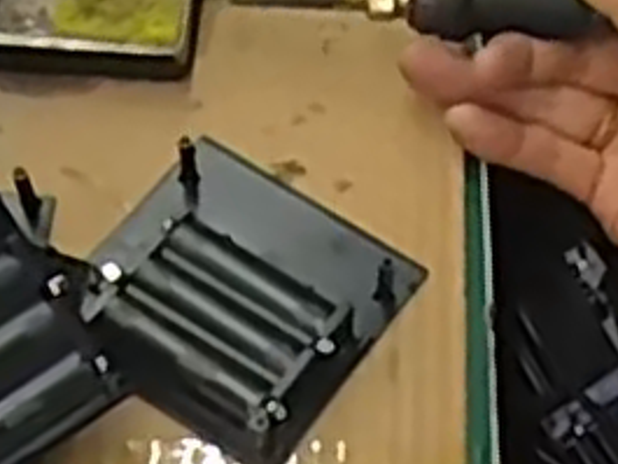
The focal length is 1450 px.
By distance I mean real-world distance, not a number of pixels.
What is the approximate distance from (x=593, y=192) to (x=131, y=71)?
0.486 feet

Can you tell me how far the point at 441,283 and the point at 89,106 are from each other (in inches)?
4.84

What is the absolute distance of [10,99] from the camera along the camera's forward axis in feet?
1.490

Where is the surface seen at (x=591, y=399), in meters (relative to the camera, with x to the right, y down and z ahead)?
(0.172, 0.102, 0.871)

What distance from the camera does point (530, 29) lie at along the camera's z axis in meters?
0.436

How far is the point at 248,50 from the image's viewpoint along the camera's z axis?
464 millimetres

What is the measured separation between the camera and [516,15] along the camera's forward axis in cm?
43.5

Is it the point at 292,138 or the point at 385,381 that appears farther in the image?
the point at 292,138

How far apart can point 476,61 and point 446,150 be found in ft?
0.103

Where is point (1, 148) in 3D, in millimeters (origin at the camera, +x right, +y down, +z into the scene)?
(-91, -25, 445)

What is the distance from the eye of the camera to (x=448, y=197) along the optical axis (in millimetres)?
433

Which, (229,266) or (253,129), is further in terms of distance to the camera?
(253,129)

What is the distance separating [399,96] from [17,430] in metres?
0.165

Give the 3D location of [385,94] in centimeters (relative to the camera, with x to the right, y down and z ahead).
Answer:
(2.4, -4.2, 45.1)

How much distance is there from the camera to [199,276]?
1.320ft

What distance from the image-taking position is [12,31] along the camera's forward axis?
0.454 m

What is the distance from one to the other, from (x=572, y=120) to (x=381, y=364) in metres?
0.107

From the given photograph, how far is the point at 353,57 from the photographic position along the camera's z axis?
1.510ft

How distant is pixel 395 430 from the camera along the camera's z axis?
1.294ft

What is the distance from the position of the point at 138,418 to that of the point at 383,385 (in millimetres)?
67
